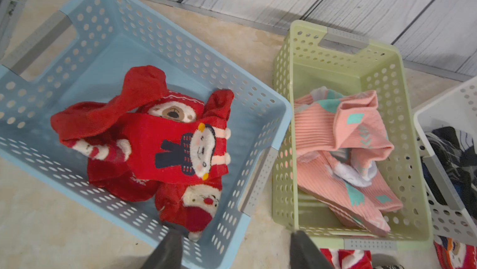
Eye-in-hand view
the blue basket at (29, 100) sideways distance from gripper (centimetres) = 23.6 left
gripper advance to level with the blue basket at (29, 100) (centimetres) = 16.6
